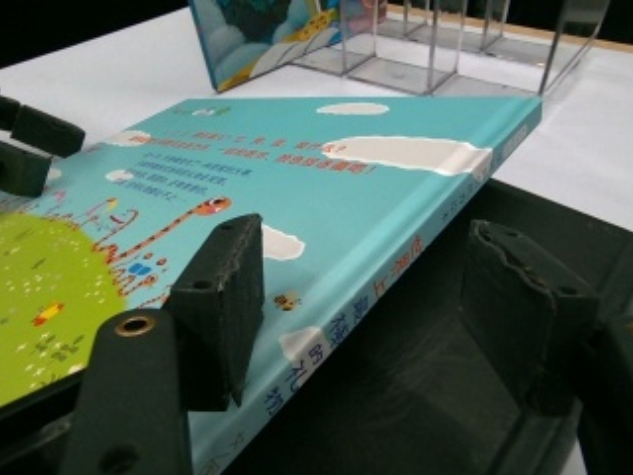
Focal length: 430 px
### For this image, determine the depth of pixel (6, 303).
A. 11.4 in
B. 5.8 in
B. 5.8 in

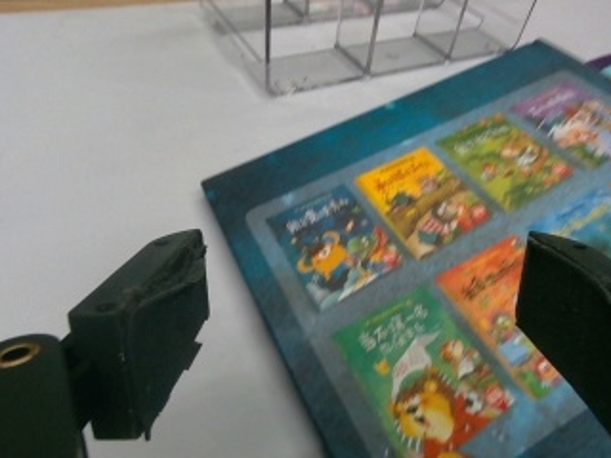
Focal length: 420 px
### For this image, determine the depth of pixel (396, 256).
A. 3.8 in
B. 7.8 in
B. 7.8 in

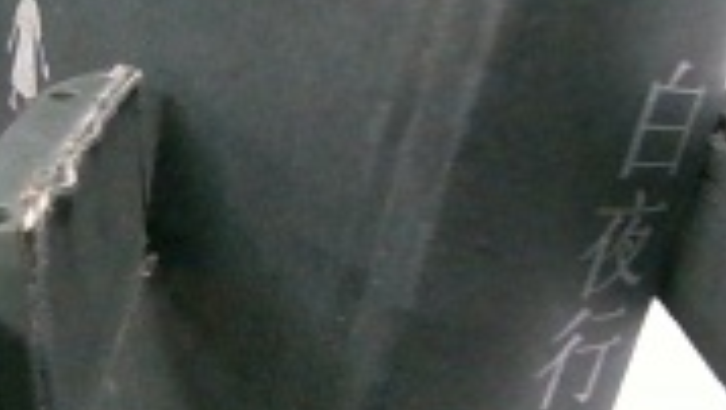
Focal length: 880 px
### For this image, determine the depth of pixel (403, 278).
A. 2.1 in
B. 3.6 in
B. 3.6 in

